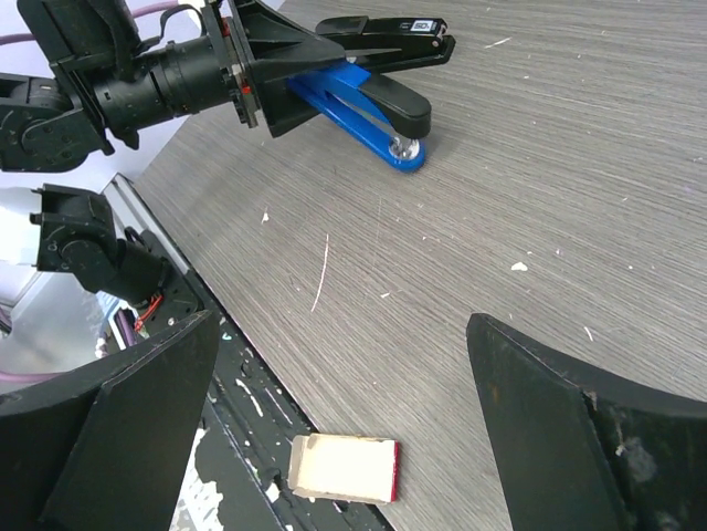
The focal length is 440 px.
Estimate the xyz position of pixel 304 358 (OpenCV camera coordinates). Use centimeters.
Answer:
(-3.7, 7.6, 37.3)

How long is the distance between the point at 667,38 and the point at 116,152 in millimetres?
736

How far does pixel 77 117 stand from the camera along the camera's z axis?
0.33m

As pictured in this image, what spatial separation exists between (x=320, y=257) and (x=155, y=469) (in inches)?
12.45

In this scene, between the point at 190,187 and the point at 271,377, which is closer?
the point at 271,377

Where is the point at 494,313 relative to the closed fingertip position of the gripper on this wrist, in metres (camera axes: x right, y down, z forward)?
(0.106, 0.012, 0.156)

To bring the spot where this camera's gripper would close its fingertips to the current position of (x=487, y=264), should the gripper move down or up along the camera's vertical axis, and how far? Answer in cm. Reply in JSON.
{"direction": "up", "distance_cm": 2.2}

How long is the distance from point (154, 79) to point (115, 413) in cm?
32.8

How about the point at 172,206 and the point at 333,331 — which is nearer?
the point at 333,331

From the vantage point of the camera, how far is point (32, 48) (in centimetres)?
57.7

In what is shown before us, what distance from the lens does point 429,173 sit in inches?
15.34

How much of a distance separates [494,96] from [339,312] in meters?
0.24

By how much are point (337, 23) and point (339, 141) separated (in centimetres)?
12.5

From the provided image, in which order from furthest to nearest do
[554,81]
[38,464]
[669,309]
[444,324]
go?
[554,81], [444,324], [669,309], [38,464]

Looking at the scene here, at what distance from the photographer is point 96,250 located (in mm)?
416

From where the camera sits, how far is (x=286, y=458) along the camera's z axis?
340 mm

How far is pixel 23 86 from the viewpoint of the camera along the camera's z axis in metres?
0.34

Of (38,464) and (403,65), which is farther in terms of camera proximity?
(403,65)

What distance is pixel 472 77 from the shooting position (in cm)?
41.2

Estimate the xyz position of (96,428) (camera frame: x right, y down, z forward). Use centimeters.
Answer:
(-4.6, 2.9, 7.9)

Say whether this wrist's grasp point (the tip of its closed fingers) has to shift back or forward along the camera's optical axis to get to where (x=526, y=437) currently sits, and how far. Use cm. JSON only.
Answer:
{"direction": "back", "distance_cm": 4.7}

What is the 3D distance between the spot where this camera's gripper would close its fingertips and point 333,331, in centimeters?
22.3

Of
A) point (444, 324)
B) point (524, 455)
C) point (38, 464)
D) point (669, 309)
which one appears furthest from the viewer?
point (444, 324)

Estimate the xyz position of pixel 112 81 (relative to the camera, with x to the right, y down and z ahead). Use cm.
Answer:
(-18.2, -14.6, 33.2)

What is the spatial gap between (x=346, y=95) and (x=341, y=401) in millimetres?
250

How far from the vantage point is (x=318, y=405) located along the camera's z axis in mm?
346

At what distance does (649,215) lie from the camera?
281mm
